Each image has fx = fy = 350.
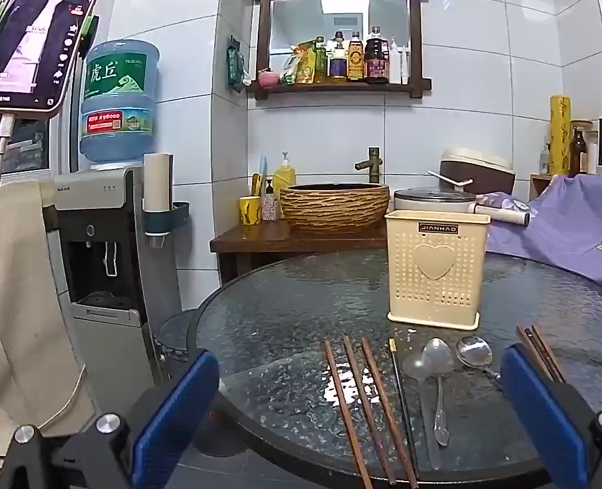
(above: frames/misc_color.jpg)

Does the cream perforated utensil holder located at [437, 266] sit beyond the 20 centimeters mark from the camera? Yes.
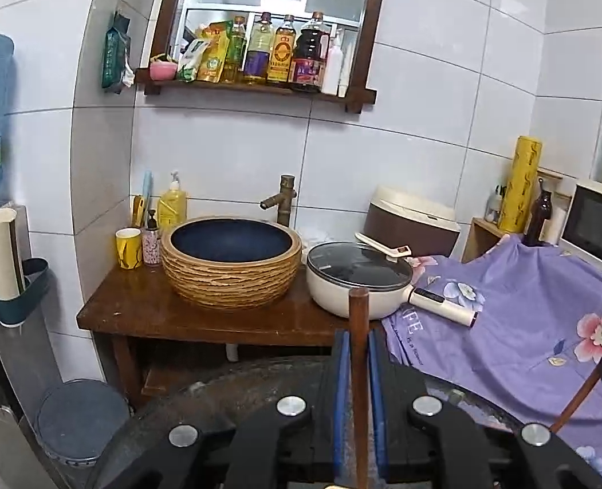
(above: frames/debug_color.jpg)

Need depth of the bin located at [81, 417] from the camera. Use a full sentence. The range from the camera to the bin located at [81, 417] is 73.3 centimeters.
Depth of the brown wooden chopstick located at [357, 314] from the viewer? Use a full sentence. From where the picture was taken, the brown wooden chopstick located at [357, 314] is about 11.5 centimeters away.
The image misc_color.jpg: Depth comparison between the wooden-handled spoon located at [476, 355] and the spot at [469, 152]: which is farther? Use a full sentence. Comparing the wooden-handled spoon located at [476, 355] with the spot at [469, 152], the object at greater depth is the spot at [469, 152].
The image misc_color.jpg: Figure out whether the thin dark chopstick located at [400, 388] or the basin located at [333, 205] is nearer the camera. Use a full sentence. Of the basin located at [333, 205] and the thin dark chopstick located at [400, 388], nearest the camera position is the thin dark chopstick.
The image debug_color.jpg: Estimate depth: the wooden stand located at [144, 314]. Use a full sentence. In camera coordinates, the wooden stand located at [144, 314] has a depth of 81.8 centimeters.
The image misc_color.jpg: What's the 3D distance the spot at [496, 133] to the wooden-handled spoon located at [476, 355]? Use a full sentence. The wooden-handled spoon located at [476, 355] lies at a distance from the spot at [496, 133] of about 135.7 centimeters.
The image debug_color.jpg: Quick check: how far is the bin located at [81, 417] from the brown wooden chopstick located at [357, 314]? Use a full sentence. Measured point to point, the bin located at [81, 417] and the brown wooden chopstick located at [357, 314] are 98.7 centimeters apart.
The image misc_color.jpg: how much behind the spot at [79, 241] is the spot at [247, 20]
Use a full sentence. The distance from the camera to the spot at [247, 20] exceeds that to the spot at [79, 241] by 36.2 centimeters.
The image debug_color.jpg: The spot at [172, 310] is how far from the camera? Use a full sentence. Seen from the camera, the spot at [172, 310] lies at a depth of 85.3 centimeters.
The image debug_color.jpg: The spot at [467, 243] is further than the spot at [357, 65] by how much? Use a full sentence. Seen from the camera, the spot at [467, 243] lies further off than the spot at [357, 65] by about 30.5 centimeters.
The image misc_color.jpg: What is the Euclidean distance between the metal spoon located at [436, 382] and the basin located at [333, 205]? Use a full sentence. Taking depth into account, the metal spoon located at [436, 382] and the basin located at [333, 205] are 79.8 centimeters apart.
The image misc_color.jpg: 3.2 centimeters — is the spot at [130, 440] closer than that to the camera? No.
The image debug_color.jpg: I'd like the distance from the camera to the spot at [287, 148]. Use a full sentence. Judging by eye, the spot at [287, 148] is 113.9 centimeters from the camera.
